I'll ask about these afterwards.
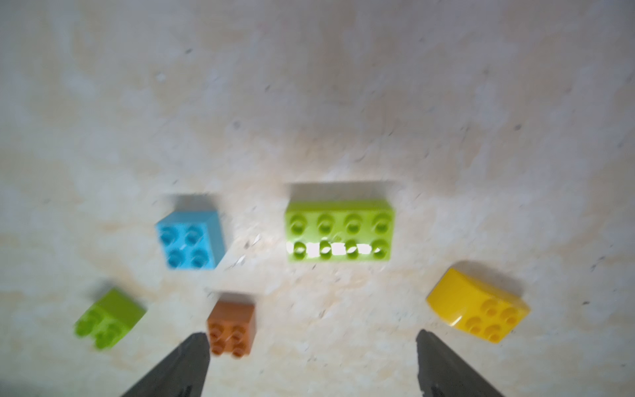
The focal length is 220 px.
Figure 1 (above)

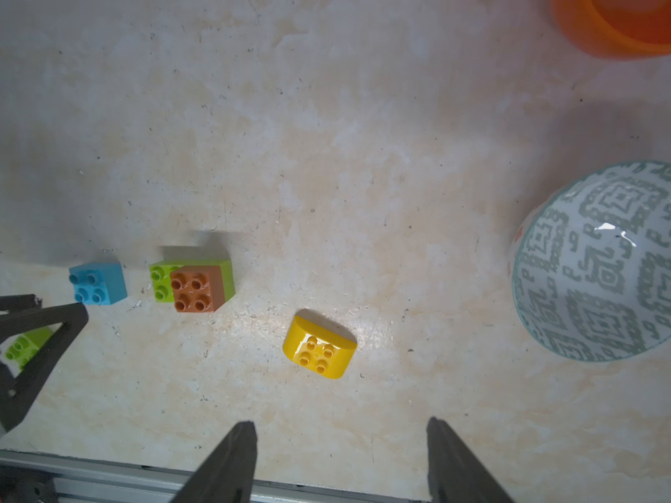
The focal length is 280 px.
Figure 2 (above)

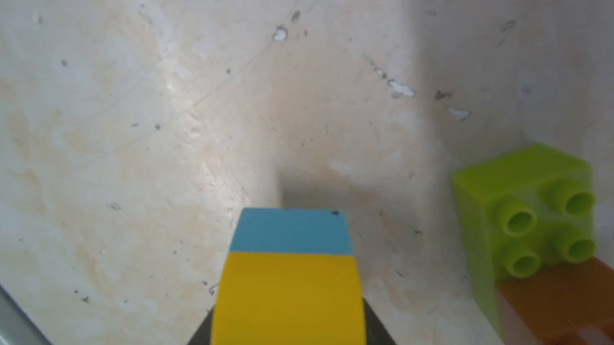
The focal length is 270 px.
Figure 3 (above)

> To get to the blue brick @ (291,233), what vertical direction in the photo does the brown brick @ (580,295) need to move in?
up
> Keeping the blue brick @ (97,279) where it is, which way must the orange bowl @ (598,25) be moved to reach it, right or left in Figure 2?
left
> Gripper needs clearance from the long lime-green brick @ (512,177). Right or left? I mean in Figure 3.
left
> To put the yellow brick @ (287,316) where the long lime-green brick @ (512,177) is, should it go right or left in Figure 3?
right
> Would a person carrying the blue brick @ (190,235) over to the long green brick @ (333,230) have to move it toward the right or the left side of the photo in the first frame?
right
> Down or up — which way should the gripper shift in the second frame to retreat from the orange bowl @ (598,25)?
down
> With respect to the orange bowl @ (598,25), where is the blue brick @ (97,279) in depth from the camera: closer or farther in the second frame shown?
farther
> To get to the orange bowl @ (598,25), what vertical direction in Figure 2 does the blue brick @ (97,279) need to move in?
up
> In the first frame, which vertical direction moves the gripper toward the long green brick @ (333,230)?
up
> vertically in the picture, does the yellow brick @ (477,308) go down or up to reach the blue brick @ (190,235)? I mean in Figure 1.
up
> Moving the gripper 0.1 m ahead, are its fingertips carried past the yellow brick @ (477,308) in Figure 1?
yes
